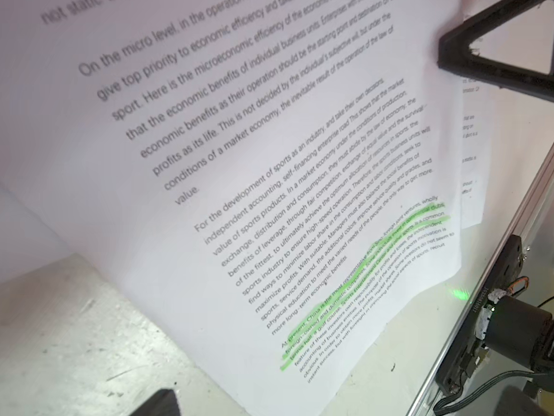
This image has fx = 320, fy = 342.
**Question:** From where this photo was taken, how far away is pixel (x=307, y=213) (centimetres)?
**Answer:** The depth is 16.4 cm.

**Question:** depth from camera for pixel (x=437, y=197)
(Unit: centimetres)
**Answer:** About 23.2 cm.

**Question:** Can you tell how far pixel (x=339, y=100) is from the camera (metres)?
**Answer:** It's roughly 0.161 m from the lens.

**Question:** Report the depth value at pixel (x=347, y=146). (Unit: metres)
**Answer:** Somewhere near 0.171 m.

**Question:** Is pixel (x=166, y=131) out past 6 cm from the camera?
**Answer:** yep

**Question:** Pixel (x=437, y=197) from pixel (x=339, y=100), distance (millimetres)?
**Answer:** About 125 mm.

